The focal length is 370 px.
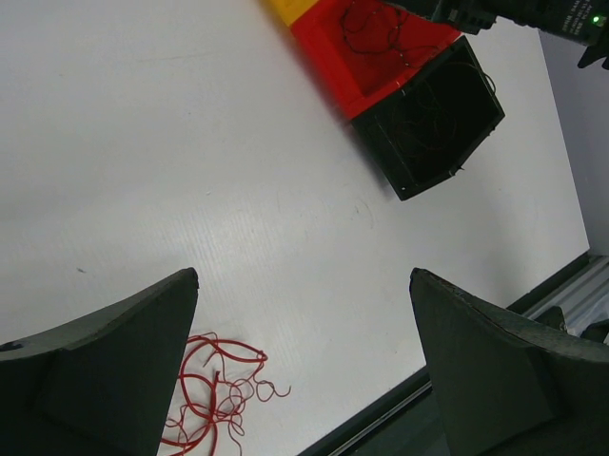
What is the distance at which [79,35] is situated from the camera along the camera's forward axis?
332 mm

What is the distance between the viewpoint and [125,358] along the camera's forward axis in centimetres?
9.0

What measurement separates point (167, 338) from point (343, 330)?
35.3 cm

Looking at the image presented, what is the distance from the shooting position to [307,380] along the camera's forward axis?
424 millimetres

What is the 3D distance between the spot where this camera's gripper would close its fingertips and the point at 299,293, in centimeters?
27.9

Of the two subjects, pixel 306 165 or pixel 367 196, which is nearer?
pixel 306 165

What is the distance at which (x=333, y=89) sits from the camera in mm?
427

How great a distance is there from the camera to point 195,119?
377 millimetres

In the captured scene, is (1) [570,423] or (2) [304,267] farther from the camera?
(2) [304,267]

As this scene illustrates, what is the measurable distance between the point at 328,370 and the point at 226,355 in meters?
0.135

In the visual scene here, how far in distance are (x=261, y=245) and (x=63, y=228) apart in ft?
0.602

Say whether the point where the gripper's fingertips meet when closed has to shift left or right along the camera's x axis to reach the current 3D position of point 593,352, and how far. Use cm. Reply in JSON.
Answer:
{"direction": "right", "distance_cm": 5.3}

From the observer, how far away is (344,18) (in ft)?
1.521

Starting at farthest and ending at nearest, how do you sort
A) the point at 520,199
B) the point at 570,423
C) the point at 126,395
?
the point at 520,199 > the point at 126,395 > the point at 570,423

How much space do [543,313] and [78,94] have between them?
28.69 inches

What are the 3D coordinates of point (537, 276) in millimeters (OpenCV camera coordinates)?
(396, 74, 636)

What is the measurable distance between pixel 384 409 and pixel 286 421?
0.139 m

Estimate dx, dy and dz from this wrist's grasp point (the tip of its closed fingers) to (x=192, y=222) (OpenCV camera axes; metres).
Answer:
(-0.112, -0.028, 0.223)

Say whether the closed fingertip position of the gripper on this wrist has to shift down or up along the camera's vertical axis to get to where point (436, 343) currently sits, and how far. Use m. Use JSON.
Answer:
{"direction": "down", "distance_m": 0.018}

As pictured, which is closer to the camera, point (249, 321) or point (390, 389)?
point (249, 321)

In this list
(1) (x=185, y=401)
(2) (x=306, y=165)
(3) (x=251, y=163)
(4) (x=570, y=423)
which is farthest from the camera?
(2) (x=306, y=165)

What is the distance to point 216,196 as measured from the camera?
1.260ft

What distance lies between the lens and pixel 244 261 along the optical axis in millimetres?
395

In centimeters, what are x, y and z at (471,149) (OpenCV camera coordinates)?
(20.4, -10.4, 46.0)

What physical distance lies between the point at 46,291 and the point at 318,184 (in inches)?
11.33

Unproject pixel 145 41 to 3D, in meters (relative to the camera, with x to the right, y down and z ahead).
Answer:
(-0.156, -0.186, 0.357)

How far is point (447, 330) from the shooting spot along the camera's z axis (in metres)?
0.109
